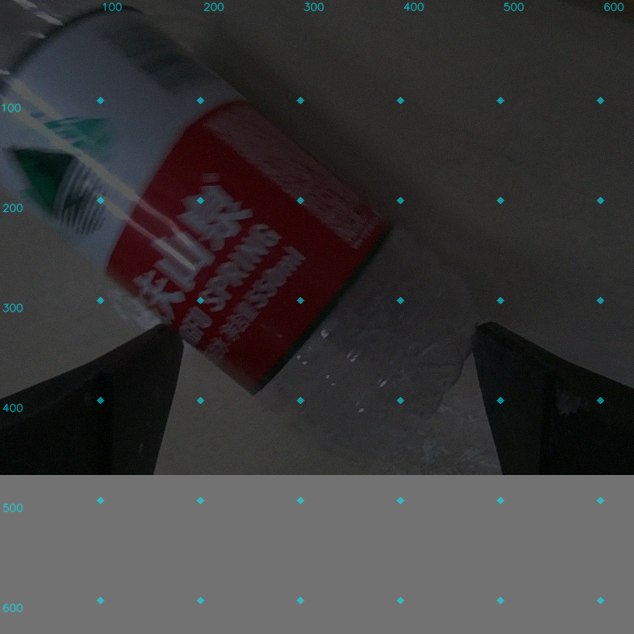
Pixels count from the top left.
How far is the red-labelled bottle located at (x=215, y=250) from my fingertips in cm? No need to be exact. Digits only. 5
